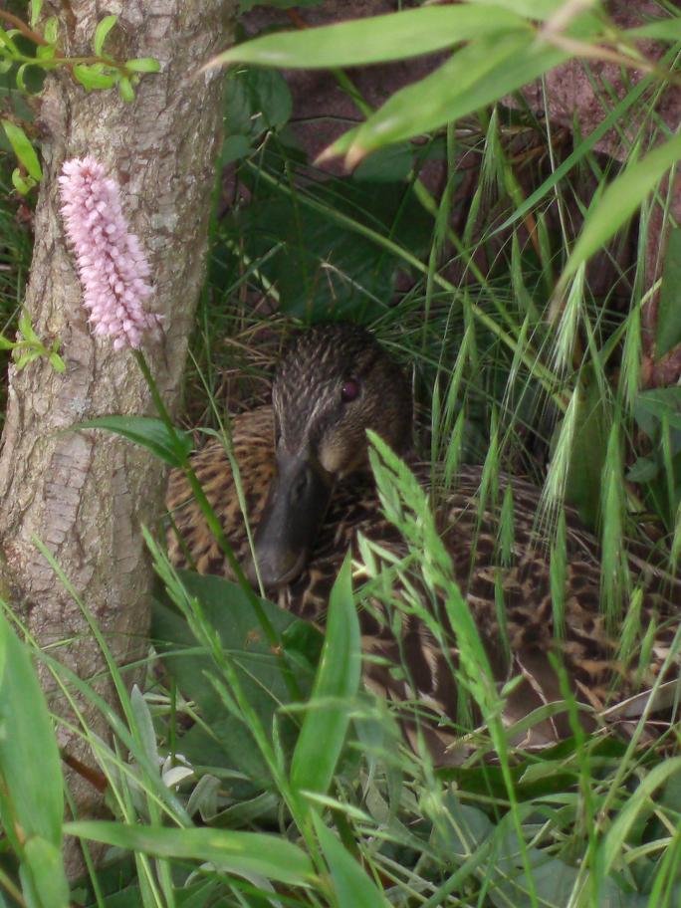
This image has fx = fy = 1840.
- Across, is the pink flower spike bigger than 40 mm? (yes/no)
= no
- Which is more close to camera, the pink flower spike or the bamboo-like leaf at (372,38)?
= bamboo-like leaf
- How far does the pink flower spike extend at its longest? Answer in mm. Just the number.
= 67
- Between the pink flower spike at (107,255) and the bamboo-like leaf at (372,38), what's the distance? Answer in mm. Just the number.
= 155
